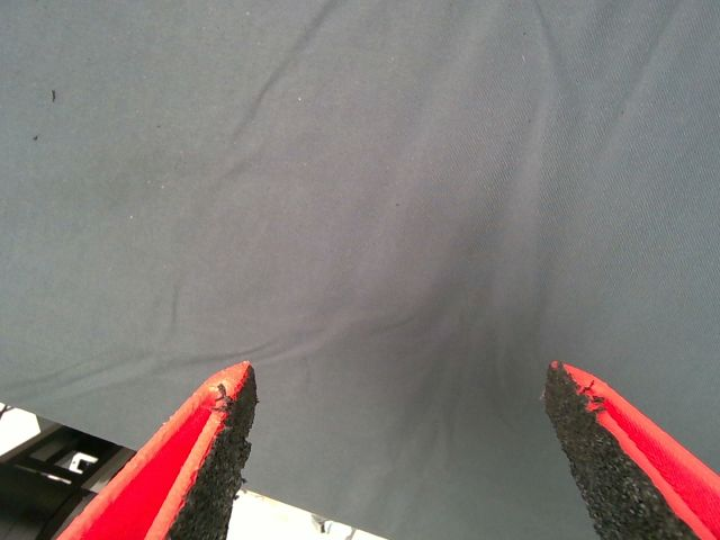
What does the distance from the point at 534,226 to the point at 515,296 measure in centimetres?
3.7

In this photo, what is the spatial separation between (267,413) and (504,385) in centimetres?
13.4

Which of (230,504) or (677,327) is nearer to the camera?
(230,504)

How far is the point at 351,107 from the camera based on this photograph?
20.3 centimetres

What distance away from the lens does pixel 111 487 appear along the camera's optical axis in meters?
0.06

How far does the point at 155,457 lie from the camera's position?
6.8 centimetres

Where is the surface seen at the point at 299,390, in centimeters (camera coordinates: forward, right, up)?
(24.2, -3.5, -6.3)

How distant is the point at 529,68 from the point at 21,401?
32.2 cm

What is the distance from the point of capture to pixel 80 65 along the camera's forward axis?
0.20m

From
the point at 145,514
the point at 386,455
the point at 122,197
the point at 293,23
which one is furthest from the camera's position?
the point at 386,455

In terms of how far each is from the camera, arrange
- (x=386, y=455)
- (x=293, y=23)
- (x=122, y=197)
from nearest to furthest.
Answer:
(x=293, y=23) → (x=122, y=197) → (x=386, y=455)

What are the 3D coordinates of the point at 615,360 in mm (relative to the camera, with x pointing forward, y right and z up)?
(236, 139, -45)

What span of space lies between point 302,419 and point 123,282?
122mm

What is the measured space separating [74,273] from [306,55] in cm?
16.2

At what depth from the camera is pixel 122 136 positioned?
206 millimetres

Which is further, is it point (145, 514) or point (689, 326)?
point (689, 326)

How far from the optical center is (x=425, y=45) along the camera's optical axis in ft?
0.64

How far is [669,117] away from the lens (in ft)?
0.67

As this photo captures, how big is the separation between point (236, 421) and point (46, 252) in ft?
0.66

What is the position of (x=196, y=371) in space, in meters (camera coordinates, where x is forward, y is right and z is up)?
(0.240, -0.092, -0.052)

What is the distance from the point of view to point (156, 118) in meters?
0.20

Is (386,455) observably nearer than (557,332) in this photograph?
No

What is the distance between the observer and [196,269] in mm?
224
